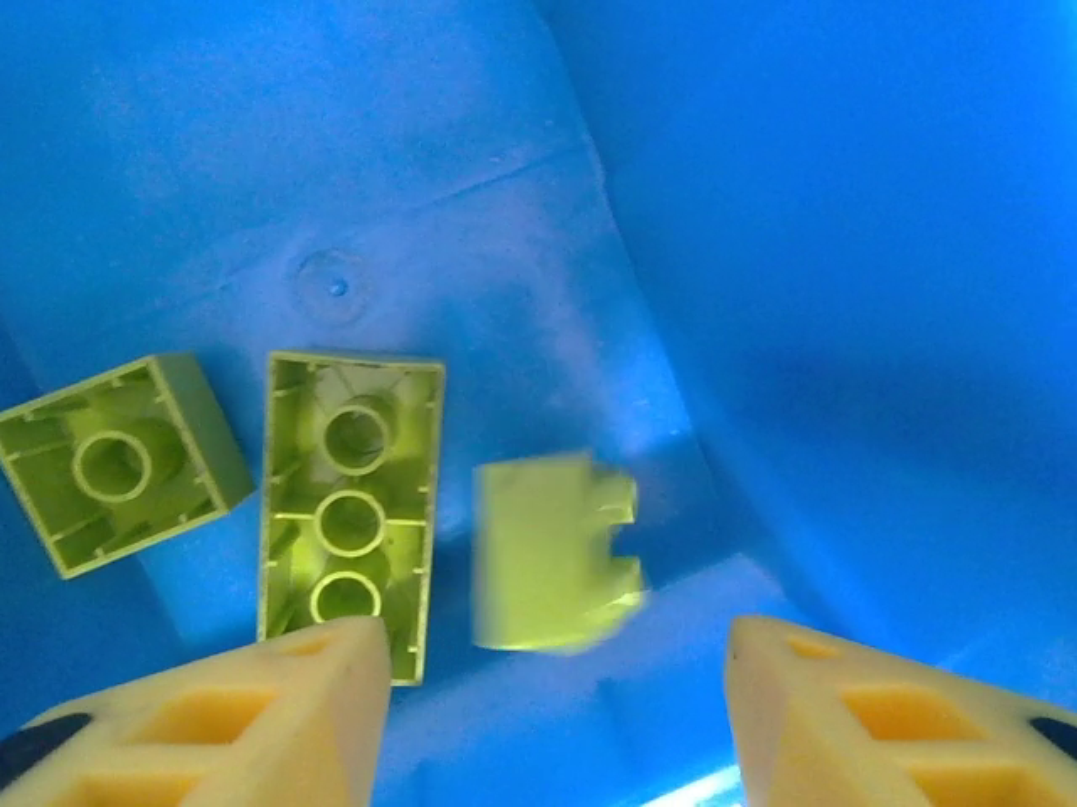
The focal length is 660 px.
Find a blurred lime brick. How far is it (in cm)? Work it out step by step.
Location: (546, 555)
Opposite edges: (559, 456), (559, 651)
Size in pixels = 651 - 456 = 195 px
Physical size ≈ 3.6 cm
Depth = focal length * physical size / size in pixels = 660 * 3.6 / 195 = 12.2 cm
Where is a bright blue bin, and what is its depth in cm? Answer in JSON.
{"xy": [808, 253], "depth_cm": 8.0}
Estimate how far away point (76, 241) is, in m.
0.133
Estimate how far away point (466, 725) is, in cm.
15.6
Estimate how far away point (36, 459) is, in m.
0.115
